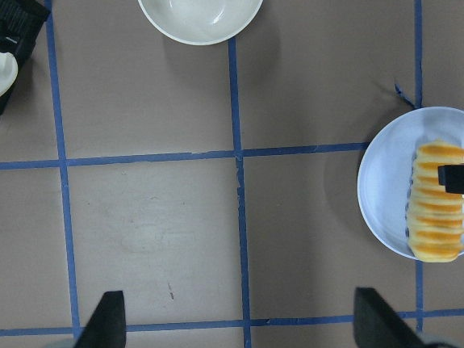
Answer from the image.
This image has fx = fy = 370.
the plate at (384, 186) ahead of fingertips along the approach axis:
34.6 cm
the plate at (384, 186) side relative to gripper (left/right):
Right
